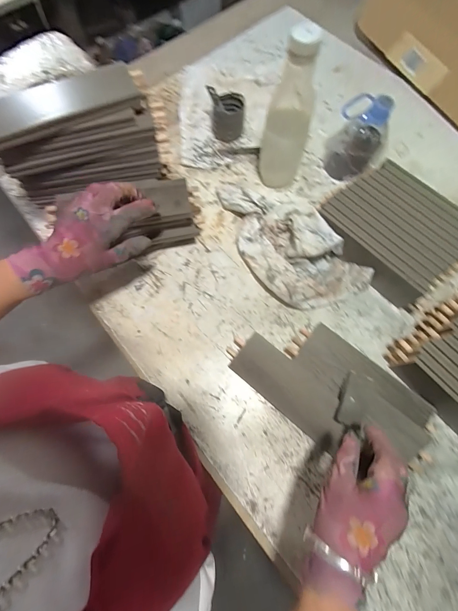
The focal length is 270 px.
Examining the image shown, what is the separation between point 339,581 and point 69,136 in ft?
1.836

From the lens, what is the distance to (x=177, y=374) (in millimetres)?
419

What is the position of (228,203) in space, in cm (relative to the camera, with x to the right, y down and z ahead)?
(-0.2, -18.7, 50.1)

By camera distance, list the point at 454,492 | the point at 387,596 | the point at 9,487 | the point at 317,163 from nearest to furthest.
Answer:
the point at 9,487 → the point at 387,596 → the point at 454,492 → the point at 317,163

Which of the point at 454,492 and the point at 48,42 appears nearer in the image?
the point at 454,492

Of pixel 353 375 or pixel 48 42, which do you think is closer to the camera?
pixel 353 375

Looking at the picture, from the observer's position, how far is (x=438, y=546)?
351mm

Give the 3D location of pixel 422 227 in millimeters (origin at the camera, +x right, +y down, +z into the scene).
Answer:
(309, -124, 437)

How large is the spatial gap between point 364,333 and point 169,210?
366 millimetres

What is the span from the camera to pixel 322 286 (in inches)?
17.60

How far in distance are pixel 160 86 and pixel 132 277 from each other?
491mm

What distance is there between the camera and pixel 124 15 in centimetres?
139.4

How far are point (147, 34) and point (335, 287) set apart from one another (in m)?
1.705

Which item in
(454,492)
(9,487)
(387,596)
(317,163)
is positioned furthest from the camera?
(317,163)

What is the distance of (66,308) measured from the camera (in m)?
1.457

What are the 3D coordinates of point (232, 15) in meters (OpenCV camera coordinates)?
(0.009, -0.744, 0.708)

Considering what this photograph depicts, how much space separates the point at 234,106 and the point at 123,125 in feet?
0.933

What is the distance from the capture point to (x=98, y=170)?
40.9cm

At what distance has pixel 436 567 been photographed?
344 millimetres

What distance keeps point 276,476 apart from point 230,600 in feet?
3.322

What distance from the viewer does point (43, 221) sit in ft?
1.746

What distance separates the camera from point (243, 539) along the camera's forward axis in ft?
3.612

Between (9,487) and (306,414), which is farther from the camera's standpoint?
(306,414)
